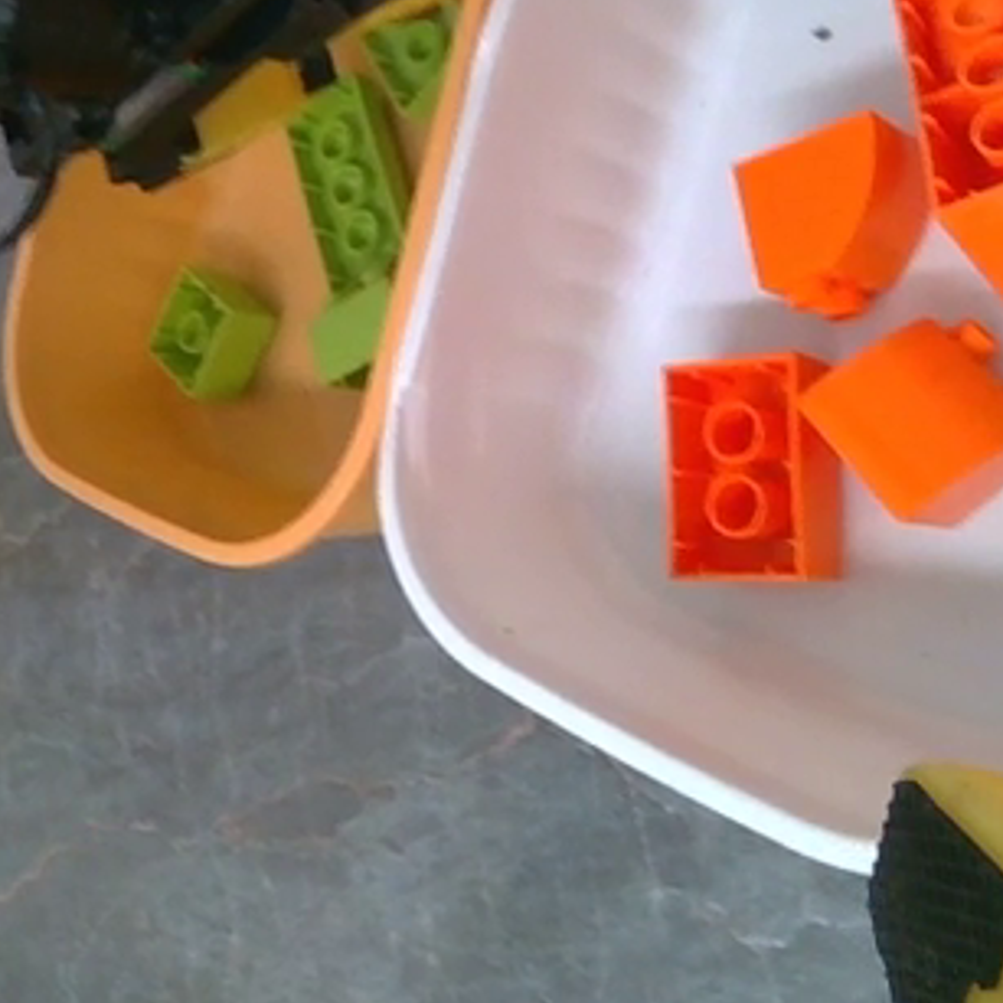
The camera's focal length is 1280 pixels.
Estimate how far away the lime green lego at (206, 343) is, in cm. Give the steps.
Actual span ≈ 3.8 cm
Edge pixels: (183, 391), (237, 283)
Span in pixels = √((237 - 183)² + (391 - 283)²) = 121 px
Distance from the camera = focal length · actual span / span in pixels = 1280 · 3.8 / 121 = 40.2 cm
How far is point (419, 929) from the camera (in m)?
0.343
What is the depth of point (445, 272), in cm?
28.5
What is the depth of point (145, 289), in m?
0.422
